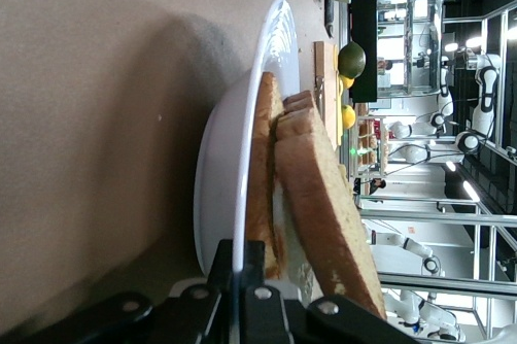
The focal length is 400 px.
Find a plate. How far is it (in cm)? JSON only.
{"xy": [222, 168], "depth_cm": 16.2}
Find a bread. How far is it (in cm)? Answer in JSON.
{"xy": [325, 214], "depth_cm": 15.8}
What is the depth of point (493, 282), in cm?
127.1
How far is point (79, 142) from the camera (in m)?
0.13
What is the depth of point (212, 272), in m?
0.14
